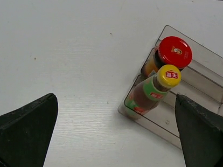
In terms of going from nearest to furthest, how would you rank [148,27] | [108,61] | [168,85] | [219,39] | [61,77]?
[168,85], [61,77], [108,61], [148,27], [219,39]

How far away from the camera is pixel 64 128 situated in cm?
42.5

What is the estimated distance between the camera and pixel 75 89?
18.02 inches

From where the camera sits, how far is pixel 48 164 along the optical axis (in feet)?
1.302

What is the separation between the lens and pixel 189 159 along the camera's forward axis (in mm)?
114

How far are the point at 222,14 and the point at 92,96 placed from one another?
1.620 feet

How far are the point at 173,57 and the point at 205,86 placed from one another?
209mm

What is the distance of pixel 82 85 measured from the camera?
464 mm

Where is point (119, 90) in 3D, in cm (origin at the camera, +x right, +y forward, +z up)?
(1.9, 47.7, -1.6)

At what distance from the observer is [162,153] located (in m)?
0.446

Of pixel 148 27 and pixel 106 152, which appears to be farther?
pixel 148 27

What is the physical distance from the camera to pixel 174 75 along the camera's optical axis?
0.961 ft

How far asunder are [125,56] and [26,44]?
0.227 metres

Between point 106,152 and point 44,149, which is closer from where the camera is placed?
point 44,149

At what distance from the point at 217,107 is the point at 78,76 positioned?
34.6cm

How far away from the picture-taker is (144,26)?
0.557 m

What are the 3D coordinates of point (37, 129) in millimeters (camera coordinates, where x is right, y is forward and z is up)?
(-40, 119, -25)

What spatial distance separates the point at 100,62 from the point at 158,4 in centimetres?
26.2

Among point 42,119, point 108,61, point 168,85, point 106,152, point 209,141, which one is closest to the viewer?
point 209,141

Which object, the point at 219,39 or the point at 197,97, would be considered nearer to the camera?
the point at 197,97

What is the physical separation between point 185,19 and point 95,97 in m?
0.360

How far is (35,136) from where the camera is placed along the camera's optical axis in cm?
11.8

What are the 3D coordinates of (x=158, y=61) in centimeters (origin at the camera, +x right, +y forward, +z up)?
(8.7, 38.8, 4.2)
